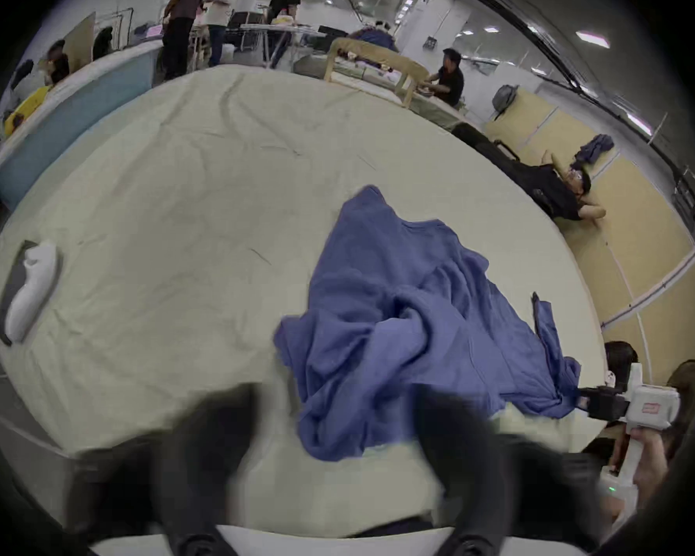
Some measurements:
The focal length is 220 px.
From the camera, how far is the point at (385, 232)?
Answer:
0.262 metres.
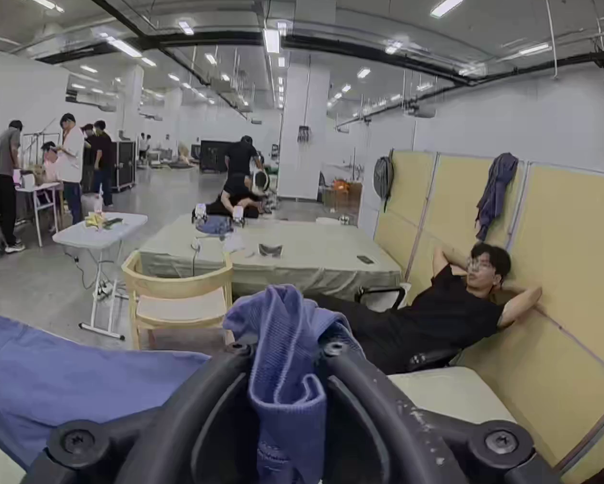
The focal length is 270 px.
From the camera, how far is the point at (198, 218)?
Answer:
2.587 metres.
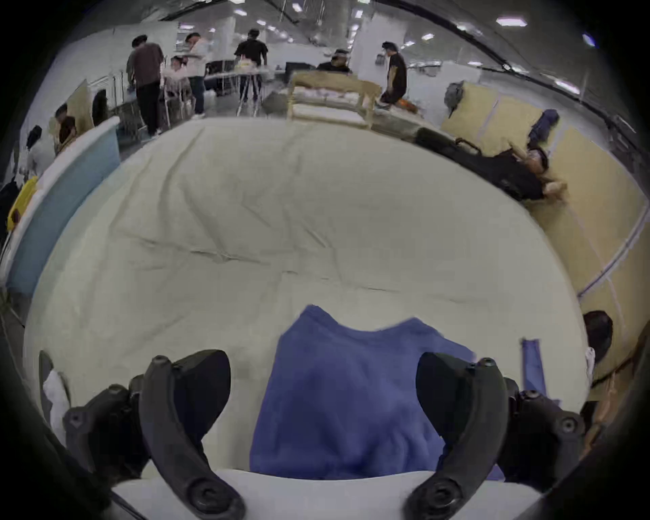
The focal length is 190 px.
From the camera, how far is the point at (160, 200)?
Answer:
0.251 metres.
